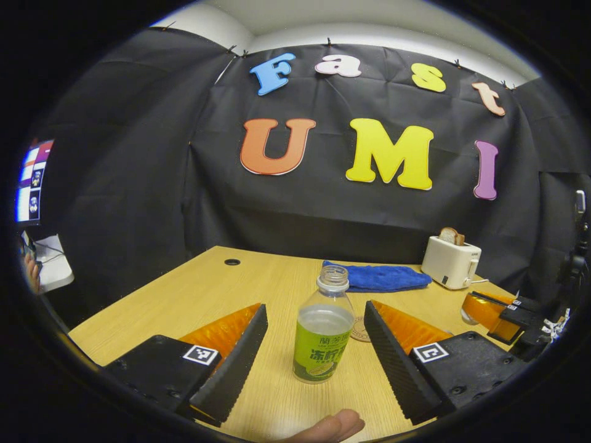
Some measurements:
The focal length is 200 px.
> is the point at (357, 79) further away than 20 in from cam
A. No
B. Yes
B
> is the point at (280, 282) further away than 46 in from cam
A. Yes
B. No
B
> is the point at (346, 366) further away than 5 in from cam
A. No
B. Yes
B
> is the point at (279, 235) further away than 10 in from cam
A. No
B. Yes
B
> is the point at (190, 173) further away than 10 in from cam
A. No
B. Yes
B
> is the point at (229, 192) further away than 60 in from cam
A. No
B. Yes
A
